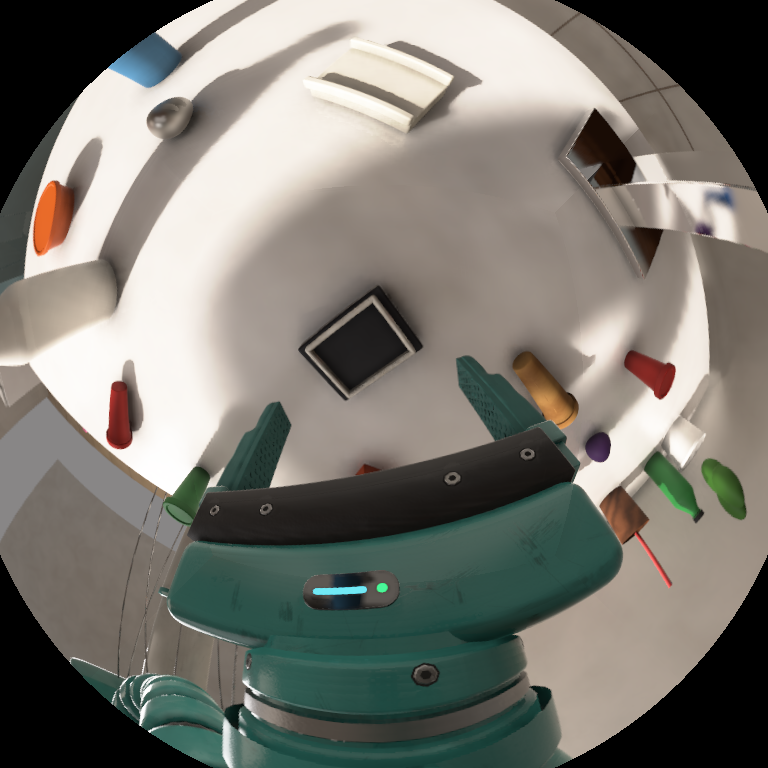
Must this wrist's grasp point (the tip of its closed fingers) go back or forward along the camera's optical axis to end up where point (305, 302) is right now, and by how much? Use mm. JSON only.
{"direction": "forward", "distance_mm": 35}

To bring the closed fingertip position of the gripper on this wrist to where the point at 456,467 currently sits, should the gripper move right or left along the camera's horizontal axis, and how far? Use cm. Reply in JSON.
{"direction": "right", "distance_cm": 2.8}

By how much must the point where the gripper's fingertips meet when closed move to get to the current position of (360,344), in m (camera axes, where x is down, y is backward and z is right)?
(-0.036, -0.038, -0.008)

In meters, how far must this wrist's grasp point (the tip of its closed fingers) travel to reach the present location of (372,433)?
0.106

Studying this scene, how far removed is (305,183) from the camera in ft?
0.469

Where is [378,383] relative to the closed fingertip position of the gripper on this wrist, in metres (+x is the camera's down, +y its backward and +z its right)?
(-0.006, -0.072, 0.004)

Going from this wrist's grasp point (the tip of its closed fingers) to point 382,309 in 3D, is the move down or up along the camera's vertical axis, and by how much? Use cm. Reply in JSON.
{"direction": "up", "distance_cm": 5.8}

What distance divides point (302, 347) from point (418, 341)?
0.294 ft

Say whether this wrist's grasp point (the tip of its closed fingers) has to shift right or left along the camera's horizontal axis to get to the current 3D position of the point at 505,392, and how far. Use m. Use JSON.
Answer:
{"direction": "right", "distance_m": 0.063}

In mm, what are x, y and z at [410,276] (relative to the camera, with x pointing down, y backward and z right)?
(-83, -184, 21)

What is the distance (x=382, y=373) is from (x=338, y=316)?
0.055 metres

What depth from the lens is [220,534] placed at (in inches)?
2.03

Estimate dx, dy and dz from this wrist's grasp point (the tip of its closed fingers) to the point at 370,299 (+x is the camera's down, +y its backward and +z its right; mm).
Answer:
(-64, -16, 0)

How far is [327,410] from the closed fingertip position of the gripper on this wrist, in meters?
0.094

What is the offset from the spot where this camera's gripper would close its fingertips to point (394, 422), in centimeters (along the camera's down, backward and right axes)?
(3.2, -9.2, 2.0)

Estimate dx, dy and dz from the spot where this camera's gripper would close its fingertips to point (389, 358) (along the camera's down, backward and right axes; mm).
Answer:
(-26, -45, 14)

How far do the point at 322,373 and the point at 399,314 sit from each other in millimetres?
76

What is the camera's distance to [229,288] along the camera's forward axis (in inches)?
6.84

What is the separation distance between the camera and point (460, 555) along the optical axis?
0.126 feet

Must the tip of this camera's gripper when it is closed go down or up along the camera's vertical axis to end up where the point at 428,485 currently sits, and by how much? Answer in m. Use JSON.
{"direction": "down", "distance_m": 0.018}
